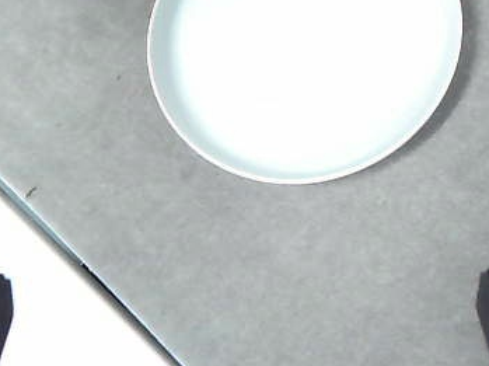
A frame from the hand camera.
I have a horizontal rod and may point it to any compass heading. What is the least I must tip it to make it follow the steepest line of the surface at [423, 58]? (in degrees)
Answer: 15 deg
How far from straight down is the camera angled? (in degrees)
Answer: 17 deg
